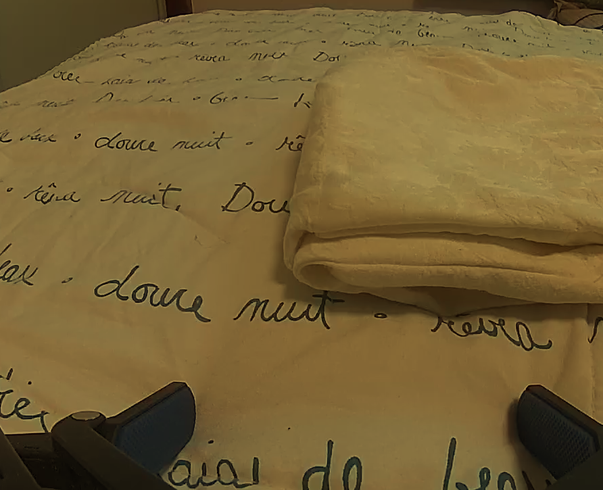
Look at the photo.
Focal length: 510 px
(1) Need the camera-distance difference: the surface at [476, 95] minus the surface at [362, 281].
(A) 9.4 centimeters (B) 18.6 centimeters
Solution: A
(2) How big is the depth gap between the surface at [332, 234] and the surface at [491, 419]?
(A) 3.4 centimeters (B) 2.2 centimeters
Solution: A
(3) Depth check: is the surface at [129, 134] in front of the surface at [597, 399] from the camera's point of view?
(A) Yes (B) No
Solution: B
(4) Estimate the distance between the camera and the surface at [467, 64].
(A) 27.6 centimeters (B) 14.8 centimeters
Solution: A
